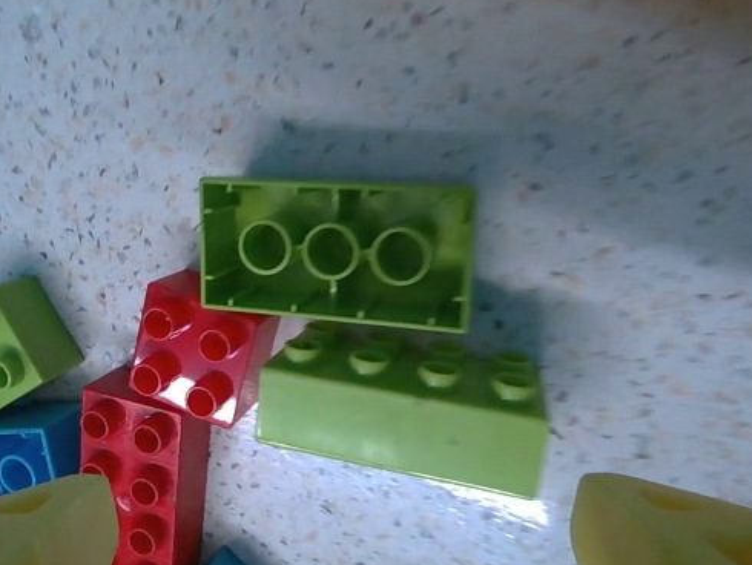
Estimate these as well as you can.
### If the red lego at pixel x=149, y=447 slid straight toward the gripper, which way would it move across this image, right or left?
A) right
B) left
A

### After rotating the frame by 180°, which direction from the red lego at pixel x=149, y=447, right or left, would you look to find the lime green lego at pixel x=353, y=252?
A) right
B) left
B

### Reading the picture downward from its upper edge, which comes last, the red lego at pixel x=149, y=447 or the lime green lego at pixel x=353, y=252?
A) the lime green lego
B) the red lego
B

